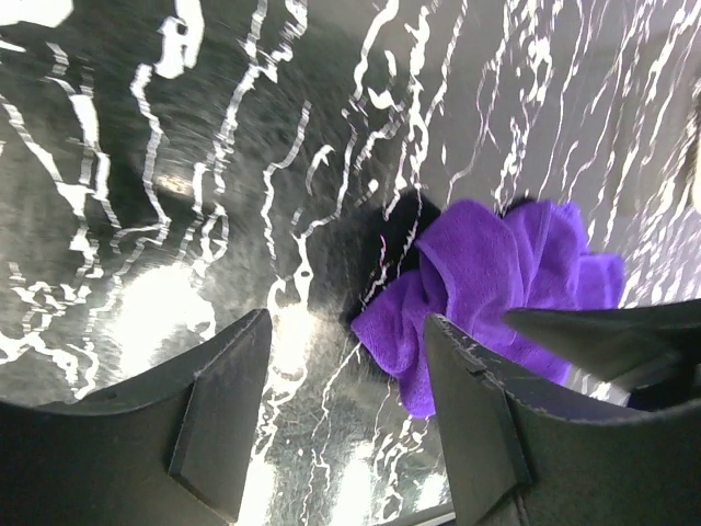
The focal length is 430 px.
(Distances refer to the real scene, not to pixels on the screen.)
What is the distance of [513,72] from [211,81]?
0.694 feet

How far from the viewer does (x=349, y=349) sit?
27.6 cm

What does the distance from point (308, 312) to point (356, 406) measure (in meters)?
0.087

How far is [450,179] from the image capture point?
0.942 feet

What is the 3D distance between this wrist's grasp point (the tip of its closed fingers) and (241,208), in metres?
0.093

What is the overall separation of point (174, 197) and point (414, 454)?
0.275m

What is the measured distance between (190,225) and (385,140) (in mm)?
120

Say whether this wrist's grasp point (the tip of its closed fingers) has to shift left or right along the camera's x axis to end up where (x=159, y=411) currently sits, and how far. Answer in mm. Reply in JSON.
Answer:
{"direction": "left", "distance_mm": 28}

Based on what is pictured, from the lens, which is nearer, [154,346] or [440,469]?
[154,346]

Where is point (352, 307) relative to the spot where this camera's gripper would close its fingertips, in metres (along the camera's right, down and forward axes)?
(0.002, 0.006, 0.118)

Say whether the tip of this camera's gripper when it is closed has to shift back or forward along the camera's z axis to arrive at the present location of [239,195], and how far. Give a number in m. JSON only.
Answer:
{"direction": "forward", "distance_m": 0.058}

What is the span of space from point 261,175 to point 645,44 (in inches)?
15.38

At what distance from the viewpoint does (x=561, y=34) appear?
31.4 cm

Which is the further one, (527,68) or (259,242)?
(527,68)

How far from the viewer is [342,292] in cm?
26.0

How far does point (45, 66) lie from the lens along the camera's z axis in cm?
15.3

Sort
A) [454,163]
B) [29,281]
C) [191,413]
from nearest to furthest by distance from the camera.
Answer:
[191,413]
[29,281]
[454,163]

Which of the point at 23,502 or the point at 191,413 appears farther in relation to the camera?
the point at 191,413

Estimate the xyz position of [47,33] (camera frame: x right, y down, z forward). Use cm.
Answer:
(-10.9, -8.4, 15.1)

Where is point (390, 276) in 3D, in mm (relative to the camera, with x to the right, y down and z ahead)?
(25, 6, 279)

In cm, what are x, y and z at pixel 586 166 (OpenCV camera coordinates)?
(21.1, -9.1, 38.2)

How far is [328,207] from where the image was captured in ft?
0.782

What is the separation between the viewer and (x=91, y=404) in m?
0.065

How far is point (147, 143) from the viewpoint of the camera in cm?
17.9

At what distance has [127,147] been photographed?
17.5 cm

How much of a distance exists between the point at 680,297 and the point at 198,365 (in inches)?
29.36

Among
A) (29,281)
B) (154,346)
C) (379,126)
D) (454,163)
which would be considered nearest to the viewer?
(29,281)
